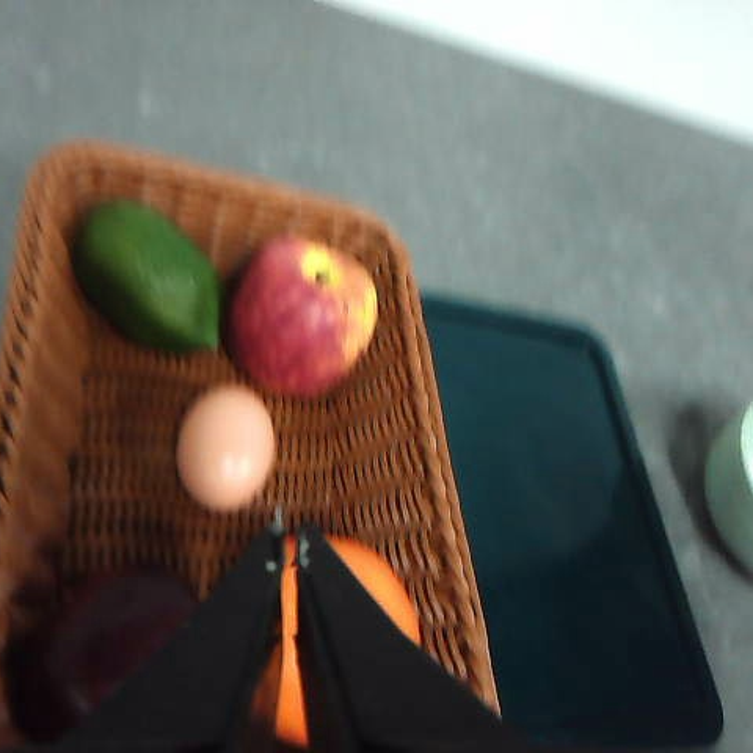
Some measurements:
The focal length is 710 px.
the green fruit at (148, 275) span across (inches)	2
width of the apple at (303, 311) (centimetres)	7
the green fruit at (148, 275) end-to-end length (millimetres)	86
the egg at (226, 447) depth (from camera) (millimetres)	303
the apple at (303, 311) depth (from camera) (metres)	0.32
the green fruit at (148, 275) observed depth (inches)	13
